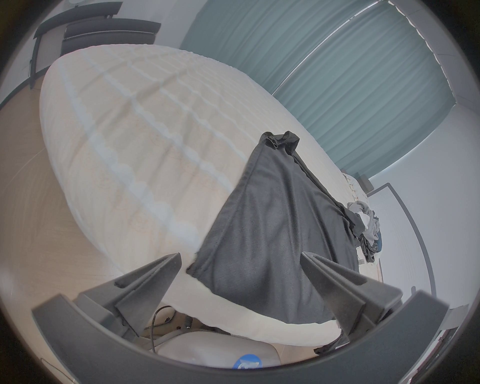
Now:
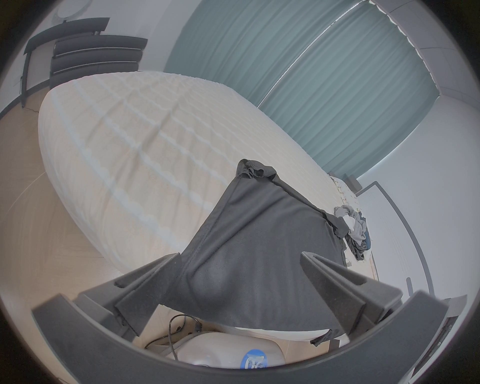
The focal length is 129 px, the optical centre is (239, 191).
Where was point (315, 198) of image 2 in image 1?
[331, 189]
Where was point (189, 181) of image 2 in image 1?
[187, 136]
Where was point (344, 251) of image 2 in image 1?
[357, 249]
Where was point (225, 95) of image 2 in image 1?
[238, 77]
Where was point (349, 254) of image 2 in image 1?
[360, 254]
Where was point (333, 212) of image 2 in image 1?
[347, 207]
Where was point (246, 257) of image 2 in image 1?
[255, 242]
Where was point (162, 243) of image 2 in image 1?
[132, 205]
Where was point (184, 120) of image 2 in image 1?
[191, 84]
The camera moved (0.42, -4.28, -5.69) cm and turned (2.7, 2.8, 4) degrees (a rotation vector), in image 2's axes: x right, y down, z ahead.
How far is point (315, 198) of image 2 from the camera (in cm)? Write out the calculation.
Match in image 1: (331, 189)
Lens distortion: too large to triangulate
Depth ≈ 52.5 cm
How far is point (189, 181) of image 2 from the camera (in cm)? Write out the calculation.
Match in image 1: (187, 136)
Lens distortion: too large to triangulate
Depth ≈ 21.2 cm
